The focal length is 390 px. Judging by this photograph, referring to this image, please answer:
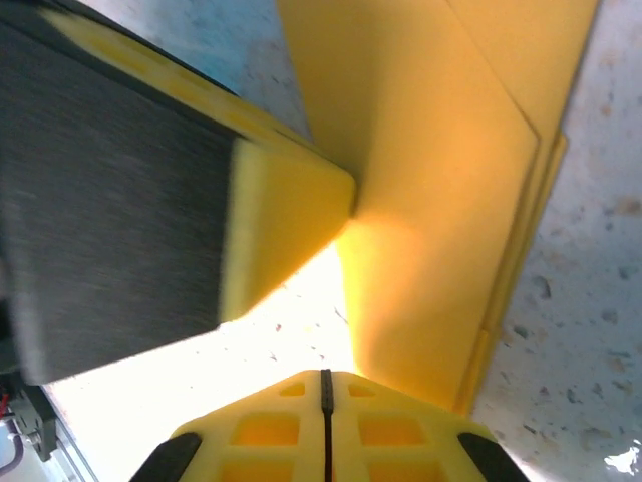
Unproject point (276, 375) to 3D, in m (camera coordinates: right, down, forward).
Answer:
(-0.015, 0.043, 0.131)

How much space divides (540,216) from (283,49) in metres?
0.072

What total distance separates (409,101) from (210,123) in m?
0.045

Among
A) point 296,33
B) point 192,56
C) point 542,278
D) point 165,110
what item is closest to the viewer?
point 165,110

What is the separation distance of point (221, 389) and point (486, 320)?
11.1cm

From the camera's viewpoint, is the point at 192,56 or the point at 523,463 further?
the point at 192,56

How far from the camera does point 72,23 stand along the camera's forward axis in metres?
0.061

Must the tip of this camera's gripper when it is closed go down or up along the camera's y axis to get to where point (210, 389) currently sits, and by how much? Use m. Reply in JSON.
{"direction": "down", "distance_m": 0.024}

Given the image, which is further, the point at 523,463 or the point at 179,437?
the point at 523,463

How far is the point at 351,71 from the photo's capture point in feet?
0.292

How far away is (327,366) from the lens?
115 millimetres

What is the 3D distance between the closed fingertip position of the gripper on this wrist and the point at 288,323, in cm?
3.2

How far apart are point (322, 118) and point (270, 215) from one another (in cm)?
4.1

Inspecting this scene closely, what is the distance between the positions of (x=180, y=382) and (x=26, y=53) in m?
0.156

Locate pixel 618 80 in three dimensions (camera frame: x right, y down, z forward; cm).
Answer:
(4.7, -2.6, 6.1)

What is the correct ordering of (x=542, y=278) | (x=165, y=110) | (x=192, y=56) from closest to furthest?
(x=165, y=110) → (x=542, y=278) → (x=192, y=56)

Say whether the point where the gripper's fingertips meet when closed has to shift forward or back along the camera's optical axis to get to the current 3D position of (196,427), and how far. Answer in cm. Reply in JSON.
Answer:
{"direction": "back", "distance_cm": 2.8}

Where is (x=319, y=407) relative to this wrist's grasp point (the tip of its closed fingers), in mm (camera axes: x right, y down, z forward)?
(-2, -5, -22)

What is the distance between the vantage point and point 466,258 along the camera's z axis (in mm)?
82

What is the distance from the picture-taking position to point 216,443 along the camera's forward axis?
60 mm

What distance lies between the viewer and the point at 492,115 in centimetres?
7.3

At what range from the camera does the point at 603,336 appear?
0.070m

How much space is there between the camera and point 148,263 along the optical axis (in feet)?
0.204

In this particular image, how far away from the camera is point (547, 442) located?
0.081 meters

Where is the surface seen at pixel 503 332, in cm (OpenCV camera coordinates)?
(3.8, 1.8, 8.1)

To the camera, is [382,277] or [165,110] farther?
[382,277]
